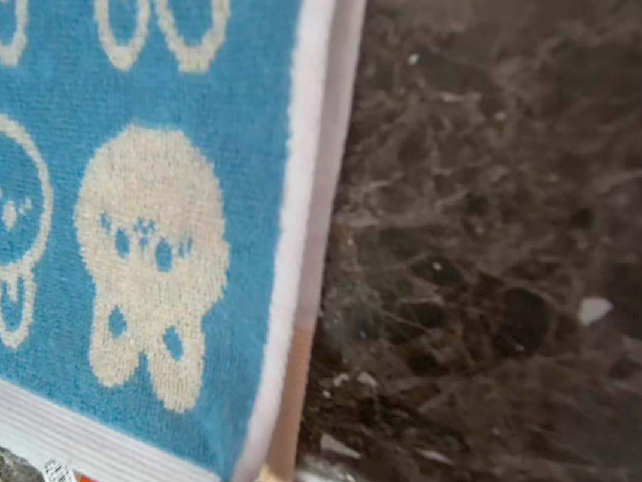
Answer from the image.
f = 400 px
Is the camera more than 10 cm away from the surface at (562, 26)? No.
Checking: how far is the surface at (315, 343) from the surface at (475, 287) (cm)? 3.6
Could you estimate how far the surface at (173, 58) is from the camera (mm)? 89
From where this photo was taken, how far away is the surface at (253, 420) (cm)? 9.3
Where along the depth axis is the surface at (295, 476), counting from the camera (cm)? 10.8
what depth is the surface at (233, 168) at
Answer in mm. 90
